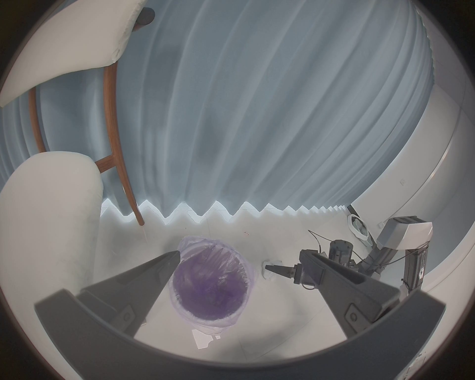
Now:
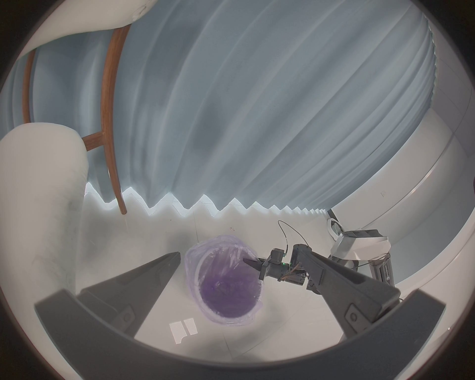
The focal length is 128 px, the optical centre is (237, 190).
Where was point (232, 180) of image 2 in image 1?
[241, 185]
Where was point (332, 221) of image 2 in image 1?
[353, 217]
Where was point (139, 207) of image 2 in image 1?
[156, 217]
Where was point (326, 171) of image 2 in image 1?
[338, 165]
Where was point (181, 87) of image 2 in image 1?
[176, 106]
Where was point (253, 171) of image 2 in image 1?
[259, 174]
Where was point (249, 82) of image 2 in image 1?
[239, 89]
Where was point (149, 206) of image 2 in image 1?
[165, 216]
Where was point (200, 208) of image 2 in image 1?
[214, 214]
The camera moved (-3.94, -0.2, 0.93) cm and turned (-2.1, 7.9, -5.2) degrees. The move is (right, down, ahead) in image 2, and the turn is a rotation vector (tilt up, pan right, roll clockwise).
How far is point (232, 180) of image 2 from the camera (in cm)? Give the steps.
Match in image 1: (241, 185)
Lens distortion: small
Corrected for the turn = (241, 185) rotated by (2.1, -7.9, 5.2) degrees = (224, 180)
Parallax in x = 224 - 232 = -8 px, too small to triangulate
Depth ≈ 61.1 cm
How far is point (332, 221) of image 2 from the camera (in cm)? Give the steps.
Match in image 1: (353, 217)
Lens distortion: too large to triangulate
Depth ≈ 167.3 cm
